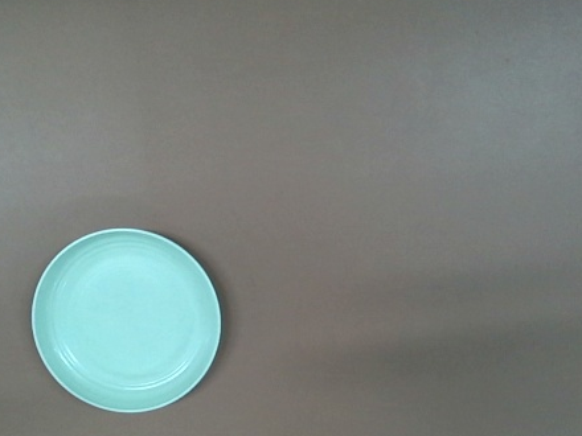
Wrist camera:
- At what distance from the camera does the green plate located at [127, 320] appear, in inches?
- 21.9 inches.
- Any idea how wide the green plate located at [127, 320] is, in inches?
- 7.9 inches.
